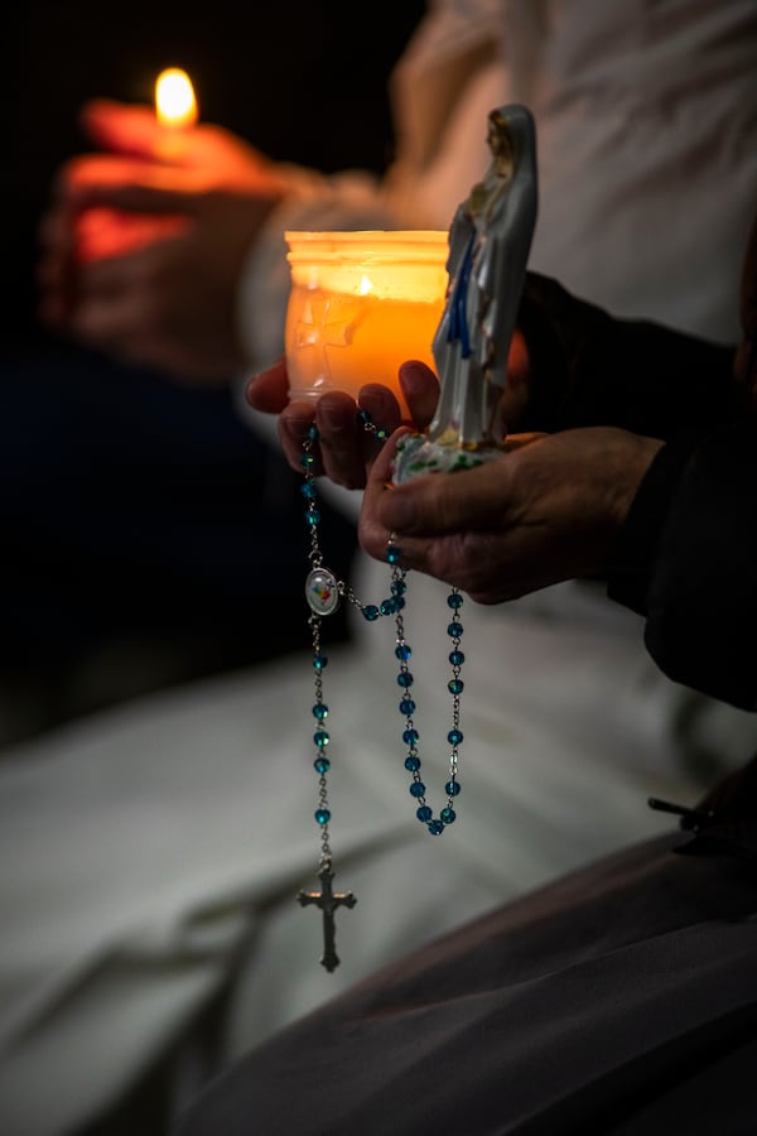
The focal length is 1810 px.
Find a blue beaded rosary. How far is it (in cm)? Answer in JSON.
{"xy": [328, 603], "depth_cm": 71.3}
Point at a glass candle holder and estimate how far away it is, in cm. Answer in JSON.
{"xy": [361, 307], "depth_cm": 70.5}
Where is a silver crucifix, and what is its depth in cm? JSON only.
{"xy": [328, 913], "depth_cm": 80.6}
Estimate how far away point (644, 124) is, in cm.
100.3
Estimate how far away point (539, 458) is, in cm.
65.0
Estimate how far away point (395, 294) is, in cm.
70.9
